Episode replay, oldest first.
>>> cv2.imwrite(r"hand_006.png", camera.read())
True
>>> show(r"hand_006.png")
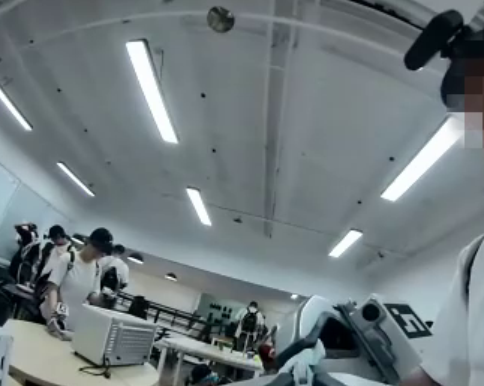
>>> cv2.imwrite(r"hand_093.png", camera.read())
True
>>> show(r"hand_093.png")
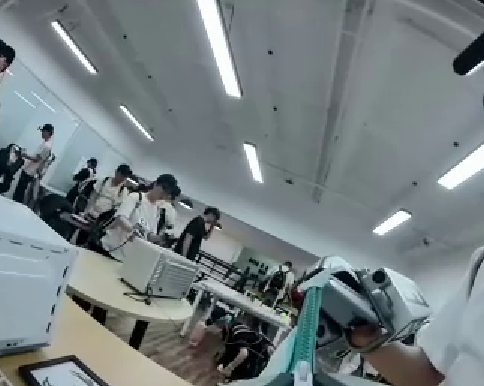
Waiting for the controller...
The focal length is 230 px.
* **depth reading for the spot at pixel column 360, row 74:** 2.33m
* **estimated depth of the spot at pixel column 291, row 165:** 5.05m
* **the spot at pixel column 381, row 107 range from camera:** 2.48m
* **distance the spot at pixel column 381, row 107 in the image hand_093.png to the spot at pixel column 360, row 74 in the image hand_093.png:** 0.49m
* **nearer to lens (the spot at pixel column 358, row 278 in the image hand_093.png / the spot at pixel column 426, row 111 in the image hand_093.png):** the spot at pixel column 358, row 278 in the image hand_093.png
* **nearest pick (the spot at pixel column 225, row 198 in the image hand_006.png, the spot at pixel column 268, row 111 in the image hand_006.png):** the spot at pixel column 268, row 111 in the image hand_006.png
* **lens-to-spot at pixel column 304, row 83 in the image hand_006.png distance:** 2.42m
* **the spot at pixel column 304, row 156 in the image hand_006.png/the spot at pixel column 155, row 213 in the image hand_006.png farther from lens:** the spot at pixel column 155, row 213 in the image hand_006.png
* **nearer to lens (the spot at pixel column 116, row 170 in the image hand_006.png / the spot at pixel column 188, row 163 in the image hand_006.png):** the spot at pixel column 188, row 163 in the image hand_006.png
